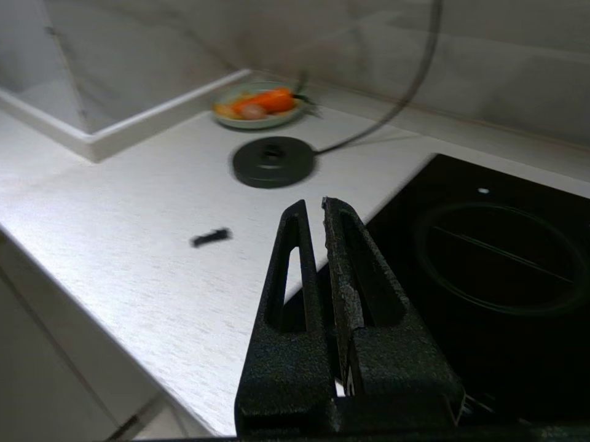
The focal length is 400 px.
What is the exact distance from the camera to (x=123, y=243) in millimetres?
522

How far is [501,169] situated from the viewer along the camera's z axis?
0.61 m

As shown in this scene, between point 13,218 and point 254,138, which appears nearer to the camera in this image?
point 13,218

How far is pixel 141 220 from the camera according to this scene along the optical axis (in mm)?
558

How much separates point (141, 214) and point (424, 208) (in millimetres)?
402

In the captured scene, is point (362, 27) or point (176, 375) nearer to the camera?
point (176, 375)

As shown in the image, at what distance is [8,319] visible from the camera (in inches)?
27.61

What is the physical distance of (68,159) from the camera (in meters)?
0.70

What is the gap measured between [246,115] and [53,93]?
1.102 ft

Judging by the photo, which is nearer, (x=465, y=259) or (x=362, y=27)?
(x=465, y=259)

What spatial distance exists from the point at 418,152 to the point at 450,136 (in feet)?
0.23

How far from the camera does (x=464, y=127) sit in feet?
2.22

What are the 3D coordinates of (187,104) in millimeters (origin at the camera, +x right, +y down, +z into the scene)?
(-221, -236, 796)

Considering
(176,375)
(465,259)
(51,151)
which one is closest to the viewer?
(176,375)

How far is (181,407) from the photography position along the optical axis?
36.1 cm

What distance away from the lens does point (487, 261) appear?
0.47 meters

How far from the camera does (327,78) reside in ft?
2.65

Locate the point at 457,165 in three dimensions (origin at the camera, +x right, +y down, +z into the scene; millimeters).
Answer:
(255, -88, 629)

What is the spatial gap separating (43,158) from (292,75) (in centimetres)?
51.9

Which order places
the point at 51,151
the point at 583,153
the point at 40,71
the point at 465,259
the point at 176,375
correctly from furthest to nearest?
1. the point at 51,151
2. the point at 40,71
3. the point at 583,153
4. the point at 465,259
5. the point at 176,375

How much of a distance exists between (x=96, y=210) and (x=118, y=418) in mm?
741

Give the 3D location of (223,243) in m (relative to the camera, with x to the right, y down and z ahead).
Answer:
(-0.095, 0.029, 0.515)

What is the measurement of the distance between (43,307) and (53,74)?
431 mm
